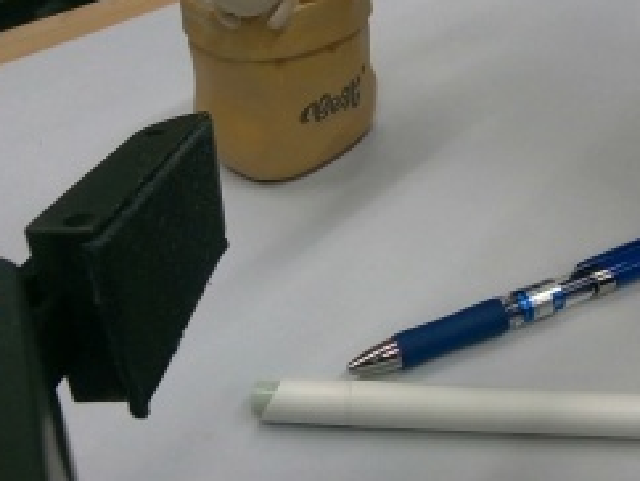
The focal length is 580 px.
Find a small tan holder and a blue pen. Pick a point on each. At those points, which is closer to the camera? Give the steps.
Small tan holder: pixel (292, 77), depth ≈ 22.8 cm
Blue pen: pixel (511, 315), depth ≈ 19.2 cm
Comparison: 19.2 < 22.8
Answer: blue pen
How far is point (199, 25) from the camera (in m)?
0.219
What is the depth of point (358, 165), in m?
0.268
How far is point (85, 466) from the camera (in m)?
0.164
